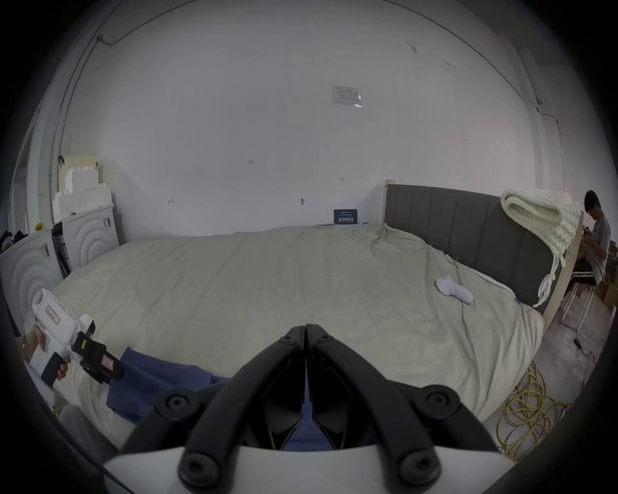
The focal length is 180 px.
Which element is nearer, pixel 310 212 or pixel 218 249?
pixel 218 249

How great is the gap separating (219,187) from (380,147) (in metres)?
1.167

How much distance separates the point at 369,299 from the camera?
1.495 ft

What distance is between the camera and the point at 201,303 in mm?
426

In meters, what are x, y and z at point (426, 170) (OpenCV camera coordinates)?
(0.963, -0.638, 1.225)

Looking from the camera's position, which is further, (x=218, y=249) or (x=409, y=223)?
(x=409, y=223)

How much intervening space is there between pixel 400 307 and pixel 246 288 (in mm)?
428

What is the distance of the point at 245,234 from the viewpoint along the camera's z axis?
3.538ft

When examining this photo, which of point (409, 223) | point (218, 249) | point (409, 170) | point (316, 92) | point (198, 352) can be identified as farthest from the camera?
point (409, 170)

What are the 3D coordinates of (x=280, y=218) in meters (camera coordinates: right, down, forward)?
(-0.197, -0.200, 1.225)

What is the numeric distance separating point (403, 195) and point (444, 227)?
0.388m

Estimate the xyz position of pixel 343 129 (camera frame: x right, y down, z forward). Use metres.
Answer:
(0.236, -0.813, 1.075)

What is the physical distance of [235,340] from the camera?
32.8 centimetres

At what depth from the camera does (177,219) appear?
1118 mm

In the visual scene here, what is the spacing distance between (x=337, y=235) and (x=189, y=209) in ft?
3.405

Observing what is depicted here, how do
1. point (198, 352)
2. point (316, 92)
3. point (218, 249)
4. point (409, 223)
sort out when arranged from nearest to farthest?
point (198, 352) → point (218, 249) → point (409, 223) → point (316, 92)

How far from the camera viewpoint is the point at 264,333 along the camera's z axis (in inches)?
13.89

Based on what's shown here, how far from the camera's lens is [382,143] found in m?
1.131

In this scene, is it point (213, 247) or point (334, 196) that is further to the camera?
point (334, 196)

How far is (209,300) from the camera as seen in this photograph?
1.448 feet

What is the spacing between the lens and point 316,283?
538 mm

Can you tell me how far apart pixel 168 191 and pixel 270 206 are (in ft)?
2.602

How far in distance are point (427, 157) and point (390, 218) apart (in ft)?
2.348
